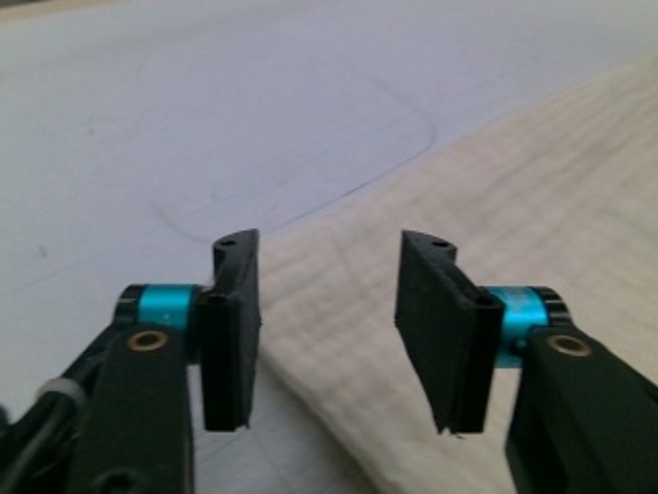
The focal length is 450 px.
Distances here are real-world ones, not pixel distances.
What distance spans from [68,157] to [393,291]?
5.79 inches

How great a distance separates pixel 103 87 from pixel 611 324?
0.247 metres

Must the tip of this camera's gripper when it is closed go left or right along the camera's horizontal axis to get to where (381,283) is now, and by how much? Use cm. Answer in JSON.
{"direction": "right", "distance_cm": 2.0}

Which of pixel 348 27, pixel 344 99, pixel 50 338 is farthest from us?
pixel 348 27

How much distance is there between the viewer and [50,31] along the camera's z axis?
252 millimetres

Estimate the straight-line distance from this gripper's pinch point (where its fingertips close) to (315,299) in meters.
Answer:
0.040

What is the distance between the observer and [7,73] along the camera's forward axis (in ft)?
0.719

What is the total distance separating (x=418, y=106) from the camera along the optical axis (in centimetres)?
24.4

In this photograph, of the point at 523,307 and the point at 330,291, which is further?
the point at 330,291

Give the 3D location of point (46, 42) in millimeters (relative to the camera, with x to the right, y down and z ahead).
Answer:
(-165, -120, 244)

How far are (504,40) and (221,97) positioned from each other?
206 mm

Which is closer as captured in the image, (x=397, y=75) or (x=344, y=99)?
(x=344, y=99)

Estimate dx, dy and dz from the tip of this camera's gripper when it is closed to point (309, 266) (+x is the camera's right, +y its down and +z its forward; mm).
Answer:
(-6, 0, 48)

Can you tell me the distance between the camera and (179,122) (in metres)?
0.208

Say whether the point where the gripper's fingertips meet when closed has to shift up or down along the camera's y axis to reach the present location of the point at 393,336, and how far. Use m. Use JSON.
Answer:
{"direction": "down", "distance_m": 0.022}

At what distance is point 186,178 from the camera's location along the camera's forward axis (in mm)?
184

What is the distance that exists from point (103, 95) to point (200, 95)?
49 mm

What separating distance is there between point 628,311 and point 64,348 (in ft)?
0.626

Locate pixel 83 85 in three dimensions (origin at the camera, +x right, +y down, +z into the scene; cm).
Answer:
(-12.7, -8.4, 21.9)

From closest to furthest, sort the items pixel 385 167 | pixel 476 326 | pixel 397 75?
pixel 476 326, pixel 385 167, pixel 397 75

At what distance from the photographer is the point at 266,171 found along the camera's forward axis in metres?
0.193

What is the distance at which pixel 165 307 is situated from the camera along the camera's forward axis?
0.076 meters

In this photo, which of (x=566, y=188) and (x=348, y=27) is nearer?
(x=566, y=188)

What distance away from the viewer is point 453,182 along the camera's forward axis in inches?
7.93

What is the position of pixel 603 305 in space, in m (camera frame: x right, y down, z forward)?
(0.098, 0.021, 0.169)

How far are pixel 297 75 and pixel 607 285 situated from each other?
18.1 cm

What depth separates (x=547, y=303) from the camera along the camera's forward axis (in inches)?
3.20
